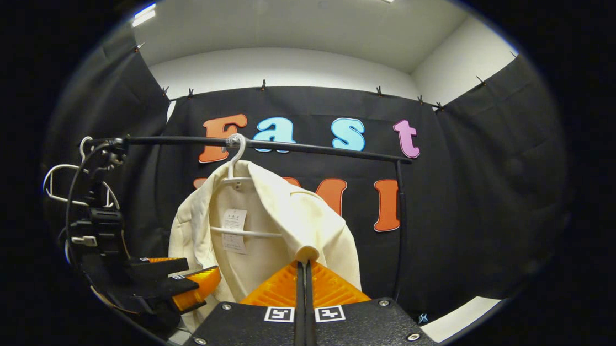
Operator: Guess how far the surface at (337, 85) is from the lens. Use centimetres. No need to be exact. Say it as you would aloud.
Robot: One hundred eighty-six centimetres
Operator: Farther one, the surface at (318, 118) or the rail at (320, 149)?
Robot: The surface at (318, 118)
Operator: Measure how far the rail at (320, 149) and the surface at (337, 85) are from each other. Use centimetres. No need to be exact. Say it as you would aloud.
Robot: One hundred eighty-nine centimetres
